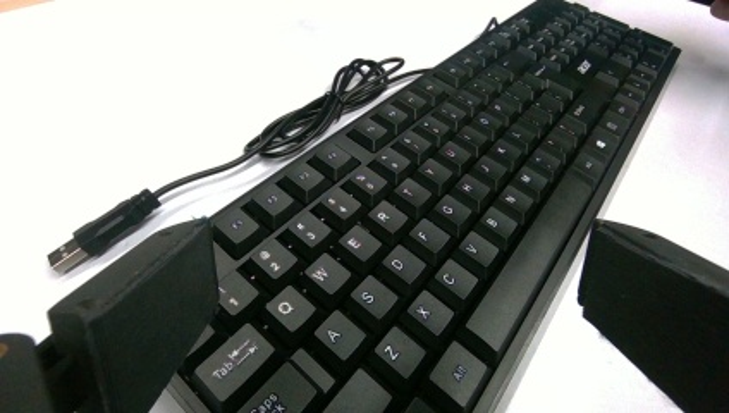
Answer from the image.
Give the depth of the spot at (x=52, y=172) relative to the camera. I need it in inches. Roughly is fine.
7
Is the spot at (x=191, y=40) further back in the scene than the spot at (x=171, y=145)? Yes or no?
Yes.
Could you check which is nearer to the camera, the spot at (x=341, y=320) or the spot at (x=69, y=147)?
spot at (x=341, y=320)
Report the depth value at the spot at (x=203, y=202). I need it in inches. Roughly is fine.
7
how far away is the spot at (x=385, y=233) from the camera in this shot
I need it in inches. Roughly is fine.
6
